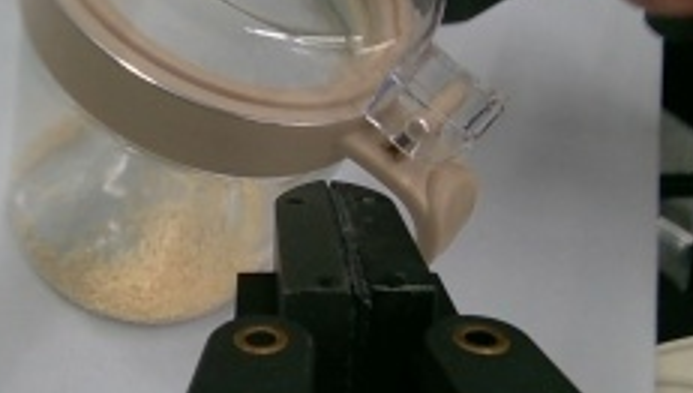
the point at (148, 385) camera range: 6.7 in
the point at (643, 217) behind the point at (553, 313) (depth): 2.2 in
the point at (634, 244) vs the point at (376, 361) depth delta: 8.5 in
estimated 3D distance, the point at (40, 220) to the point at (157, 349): 2.0 in
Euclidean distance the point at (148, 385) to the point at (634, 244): 8.7 in
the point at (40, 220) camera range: 7.0 in
